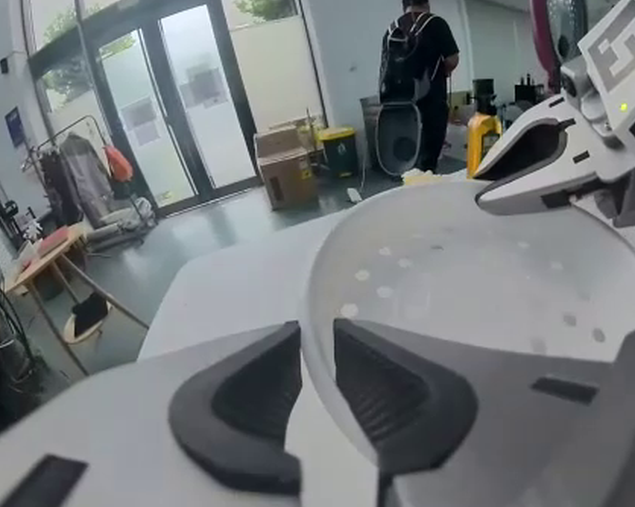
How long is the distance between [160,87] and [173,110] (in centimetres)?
31.3

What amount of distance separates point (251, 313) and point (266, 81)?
108.34 inches

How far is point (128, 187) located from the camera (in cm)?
203.0

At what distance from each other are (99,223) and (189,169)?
1558 millimetres

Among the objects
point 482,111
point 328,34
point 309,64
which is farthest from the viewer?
point 309,64

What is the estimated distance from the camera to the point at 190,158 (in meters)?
2.366

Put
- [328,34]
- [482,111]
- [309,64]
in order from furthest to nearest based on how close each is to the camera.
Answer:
[309,64] → [328,34] → [482,111]

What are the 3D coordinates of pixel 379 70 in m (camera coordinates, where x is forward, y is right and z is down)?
(2.072, 0.746, -2.091)

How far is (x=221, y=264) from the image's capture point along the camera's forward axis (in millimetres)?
391

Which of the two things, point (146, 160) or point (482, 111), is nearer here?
point (482, 111)

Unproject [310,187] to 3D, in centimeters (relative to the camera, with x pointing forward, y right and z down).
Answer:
(211.7, -6.5, -62.8)

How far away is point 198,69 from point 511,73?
15.966 feet

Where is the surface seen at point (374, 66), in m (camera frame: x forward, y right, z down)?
(2.031, 0.684, -2.121)

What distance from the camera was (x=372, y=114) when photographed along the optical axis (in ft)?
6.381

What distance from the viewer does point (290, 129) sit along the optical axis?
6.979ft

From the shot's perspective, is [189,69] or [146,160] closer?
[189,69]

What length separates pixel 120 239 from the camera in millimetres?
2283

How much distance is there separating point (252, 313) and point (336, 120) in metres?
2.624

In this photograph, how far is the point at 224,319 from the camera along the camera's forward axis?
0.296 metres

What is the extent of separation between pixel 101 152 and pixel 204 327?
9.717 ft

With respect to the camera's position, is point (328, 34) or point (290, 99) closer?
point (328, 34)

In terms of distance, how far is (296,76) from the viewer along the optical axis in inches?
84.28

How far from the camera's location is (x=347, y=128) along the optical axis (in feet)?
7.550
